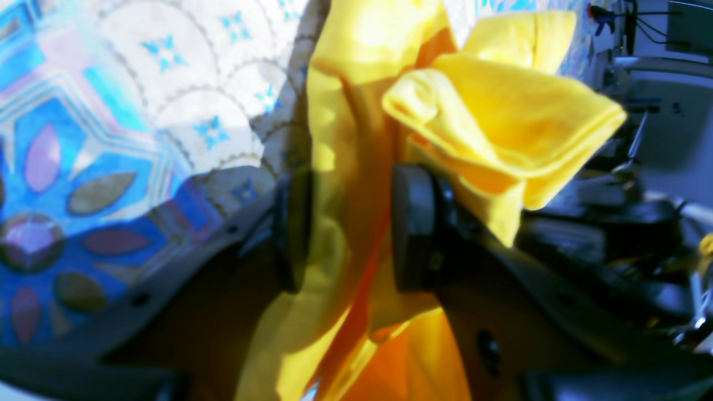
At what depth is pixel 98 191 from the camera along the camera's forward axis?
9.3 centimetres

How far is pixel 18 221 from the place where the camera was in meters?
0.08

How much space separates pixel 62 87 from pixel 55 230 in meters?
0.04

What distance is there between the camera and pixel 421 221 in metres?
0.09

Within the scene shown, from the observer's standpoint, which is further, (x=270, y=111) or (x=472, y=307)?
(x=270, y=111)

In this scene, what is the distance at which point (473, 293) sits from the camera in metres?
0.08

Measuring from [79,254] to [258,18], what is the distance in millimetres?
106

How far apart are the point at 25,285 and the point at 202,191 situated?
0.178ft

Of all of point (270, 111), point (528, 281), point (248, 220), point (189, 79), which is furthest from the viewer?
point (270, 111)

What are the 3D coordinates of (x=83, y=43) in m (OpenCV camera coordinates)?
(-0.080, -0.046, 0.086)

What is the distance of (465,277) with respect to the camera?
0.08 meters

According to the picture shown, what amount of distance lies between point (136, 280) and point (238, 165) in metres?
0.05

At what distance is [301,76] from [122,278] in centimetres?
10.2

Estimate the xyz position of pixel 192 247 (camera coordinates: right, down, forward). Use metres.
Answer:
(-0.065, 0.017, 0.115)

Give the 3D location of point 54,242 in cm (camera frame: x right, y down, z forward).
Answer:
(-9.0, 1.1, 8.6)

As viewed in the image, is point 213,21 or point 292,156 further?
point 292,156

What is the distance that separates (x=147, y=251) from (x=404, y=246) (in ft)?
0.29

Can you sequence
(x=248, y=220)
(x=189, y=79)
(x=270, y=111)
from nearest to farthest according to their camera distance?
(x=248, y=220) → (x=189, y=79) → (x=270, y=111)

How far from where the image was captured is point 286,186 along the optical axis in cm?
9.4

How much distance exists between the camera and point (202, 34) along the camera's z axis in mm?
108

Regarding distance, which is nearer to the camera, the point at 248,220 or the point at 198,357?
the point at 198,357

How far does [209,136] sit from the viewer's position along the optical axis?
11.5 centimetres

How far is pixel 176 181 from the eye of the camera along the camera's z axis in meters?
0.11
